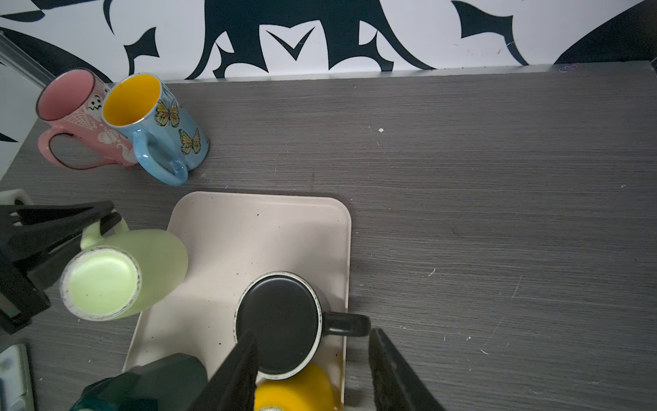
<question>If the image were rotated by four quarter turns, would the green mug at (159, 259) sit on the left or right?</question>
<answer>left</answer>
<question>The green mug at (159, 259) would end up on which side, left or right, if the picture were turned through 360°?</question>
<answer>left</answer>
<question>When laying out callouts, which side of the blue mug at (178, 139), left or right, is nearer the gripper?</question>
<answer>right</answer>
